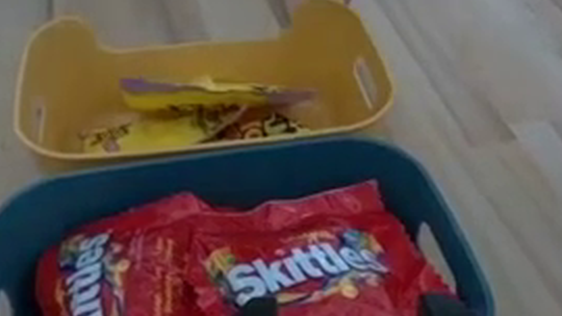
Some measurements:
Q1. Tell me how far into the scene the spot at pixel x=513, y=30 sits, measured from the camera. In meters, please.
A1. Approximately 0.43 meters.

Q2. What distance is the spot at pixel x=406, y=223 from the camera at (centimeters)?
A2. Approximately 25 centimeters.

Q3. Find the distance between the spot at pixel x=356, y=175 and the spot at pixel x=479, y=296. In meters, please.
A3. Approximately 0.07 meters.

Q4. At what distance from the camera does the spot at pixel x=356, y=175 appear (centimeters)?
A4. Approximately 26 centimeters.

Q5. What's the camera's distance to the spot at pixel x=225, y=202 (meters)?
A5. Approximately 0.25 meters.

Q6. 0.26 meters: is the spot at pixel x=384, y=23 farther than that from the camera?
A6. Yes.

